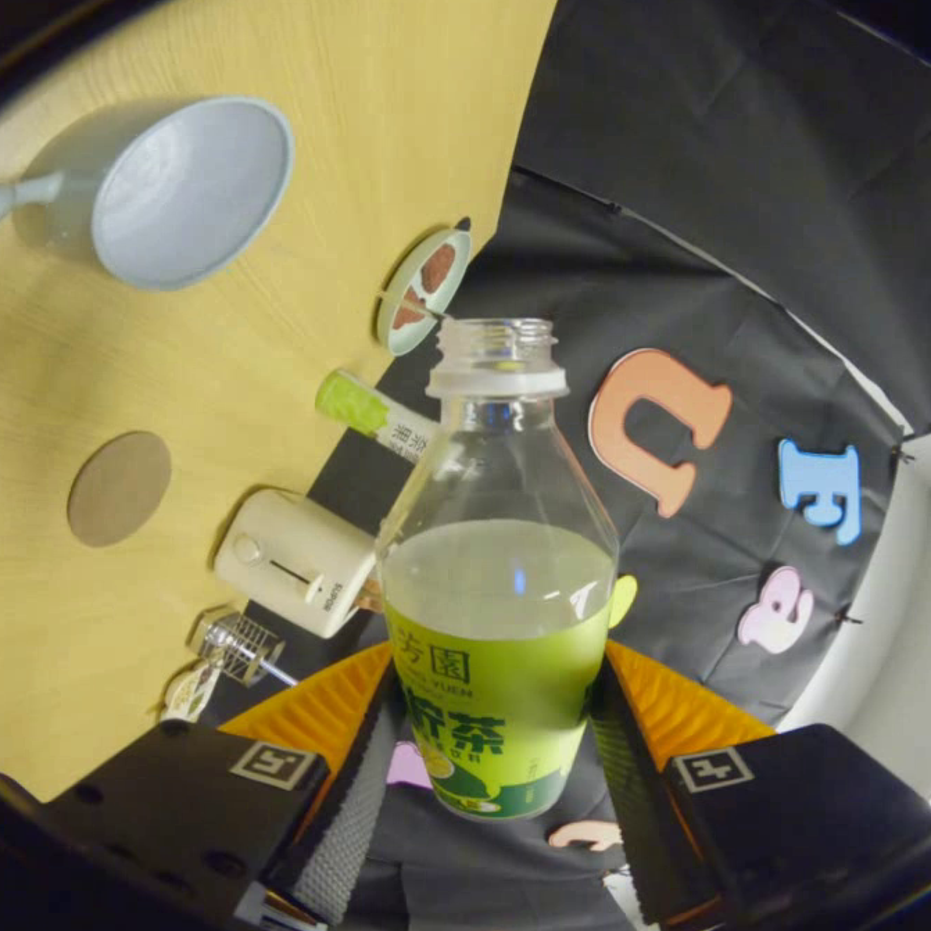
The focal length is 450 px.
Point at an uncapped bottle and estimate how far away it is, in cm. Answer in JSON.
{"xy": [496, 583], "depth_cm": 9.3}
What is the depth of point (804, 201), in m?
0.533
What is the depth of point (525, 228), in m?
0.754
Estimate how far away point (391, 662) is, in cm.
12.5
